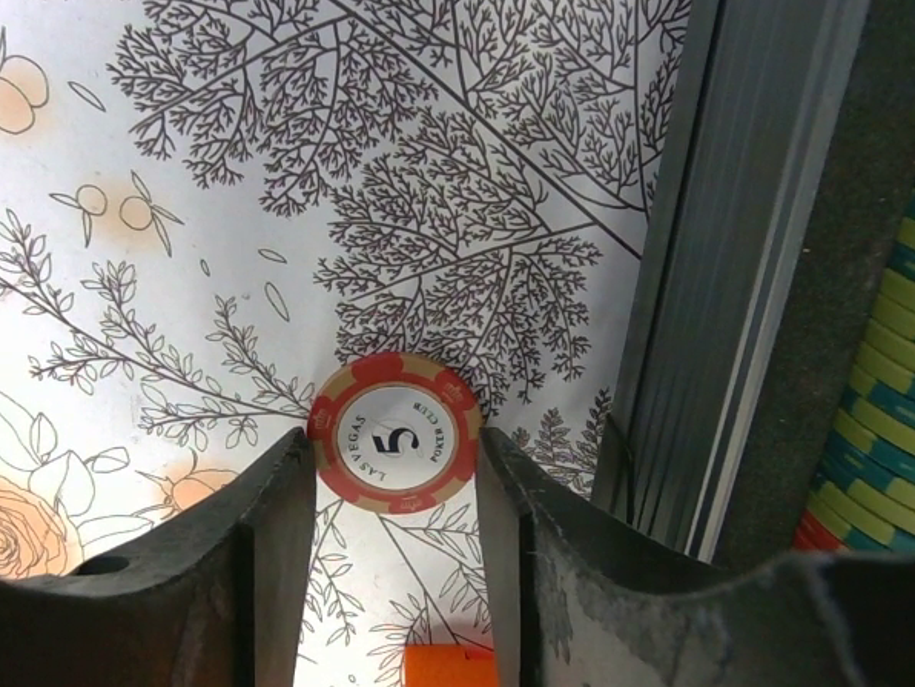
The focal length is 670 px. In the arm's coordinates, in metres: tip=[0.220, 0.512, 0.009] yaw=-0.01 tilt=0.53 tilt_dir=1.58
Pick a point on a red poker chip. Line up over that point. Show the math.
Red poker chip: at (395, 421)
Going straight down, the gripper lands at: (395, 439)
Offset right in the picture ≈ 0.000 m
Offset up in the picture ≈ 0.005 m
Picture right, in the arm's axes = (cos(yaw), sin(yaw)) = (cos(-0.01), sin(-0.01)) = (1.000, -0.010)
Picture up, in the arm's axes = (-sin(yaw), cos(yaw)) = (0.010, 1.000)
Move = offset right × picture right + offset up × picture up = 0.000 × (1.000, -0.010) + 0.005 × (0.010, 1.000) = (0.000, 0.005) m
New position = tip + move = (0.220, 0.512) + (0.000, 0.005) = (0.220, 0.517) m
Distance to move = √(0.000² + 0.005²) = 0.005 m
Lined up before moving (within 0.02 m)? 0.005 < 0.02, so yes
